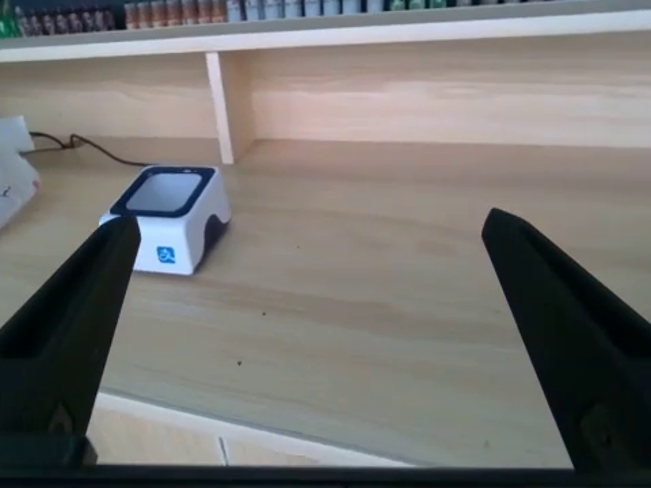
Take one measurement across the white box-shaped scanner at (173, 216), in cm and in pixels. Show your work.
Real size: about 11.1 cm
Opposite edges: (133, 182), (211, 250)
Size in the image = sqrt((211 - 133)^2 + (250 - 182)^2) = 103 px
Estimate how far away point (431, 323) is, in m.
0.353
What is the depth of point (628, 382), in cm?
7.2
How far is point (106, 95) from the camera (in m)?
0.776
